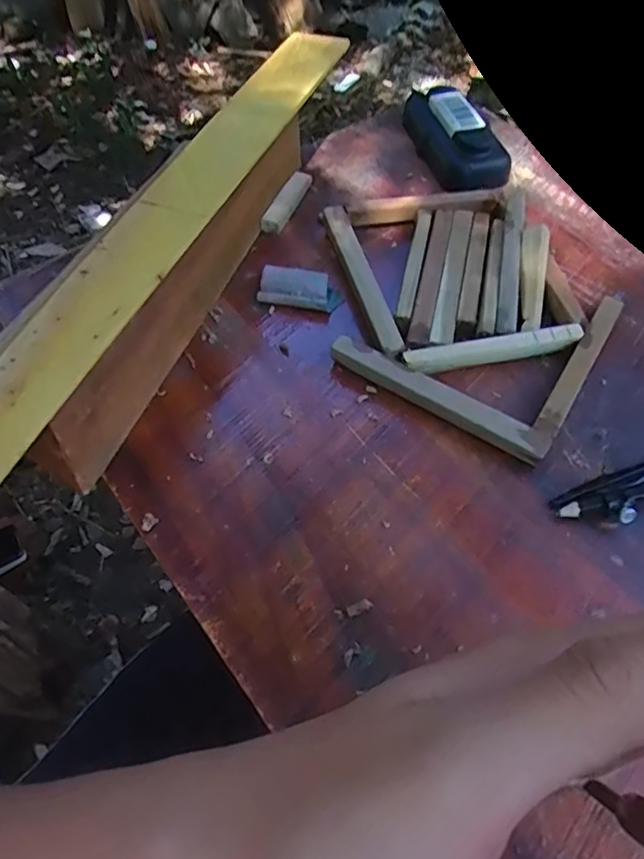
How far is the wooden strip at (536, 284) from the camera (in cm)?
34.0
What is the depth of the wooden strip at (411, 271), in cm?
36.1
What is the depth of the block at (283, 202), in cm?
40.1
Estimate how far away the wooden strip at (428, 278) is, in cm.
35.4
